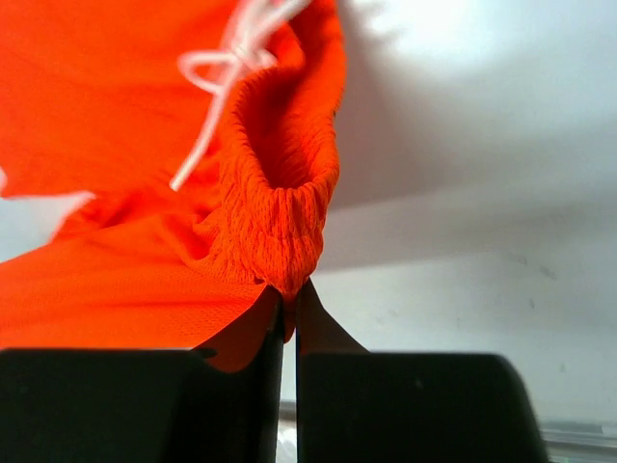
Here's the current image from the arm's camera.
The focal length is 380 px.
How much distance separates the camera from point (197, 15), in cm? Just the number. 23.5
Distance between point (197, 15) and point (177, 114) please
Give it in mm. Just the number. 69
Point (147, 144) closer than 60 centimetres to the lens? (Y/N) Y.
